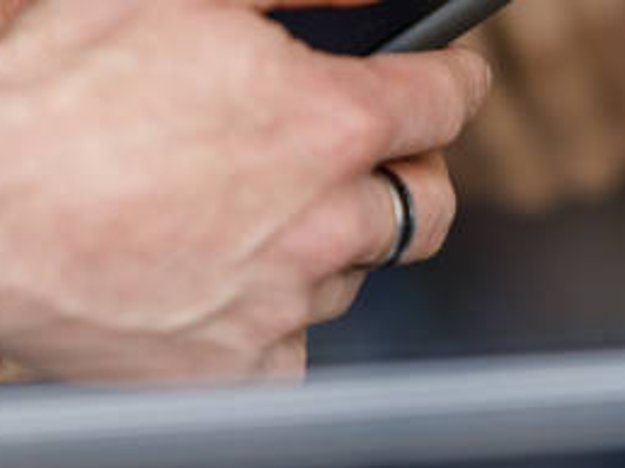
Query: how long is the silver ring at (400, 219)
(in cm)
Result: It's about 2.1 centimeters long.
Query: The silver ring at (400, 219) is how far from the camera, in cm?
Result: The depth is 45.4 centimeters.
